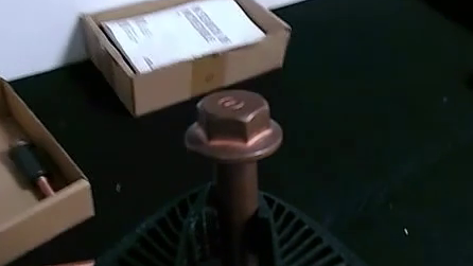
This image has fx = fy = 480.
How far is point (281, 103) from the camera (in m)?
0.48
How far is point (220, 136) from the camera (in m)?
0.11
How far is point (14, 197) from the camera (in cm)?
35.2
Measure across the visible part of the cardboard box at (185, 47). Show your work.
Physical size ≈ 19.0 cm
Endpoints: (99, 68), (286, 24)
Size in the image = √((286 - 99)² + (68 - 24)²) = 192 px
